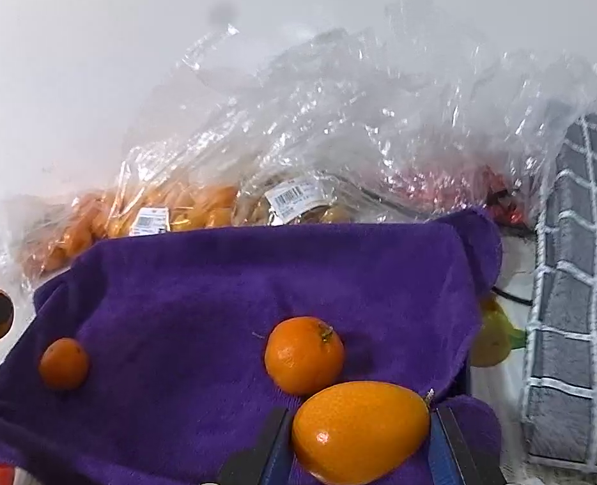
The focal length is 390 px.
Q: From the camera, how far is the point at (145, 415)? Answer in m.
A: 0.216 m.
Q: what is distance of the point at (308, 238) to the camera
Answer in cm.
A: 29.4 cm.
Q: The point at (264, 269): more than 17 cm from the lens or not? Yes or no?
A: Yes.
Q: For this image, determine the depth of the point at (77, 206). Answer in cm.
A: 43.1 cm.
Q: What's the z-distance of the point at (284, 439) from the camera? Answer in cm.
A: 9.5 cm.
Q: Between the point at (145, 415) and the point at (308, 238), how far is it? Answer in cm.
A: 16.9 cm.
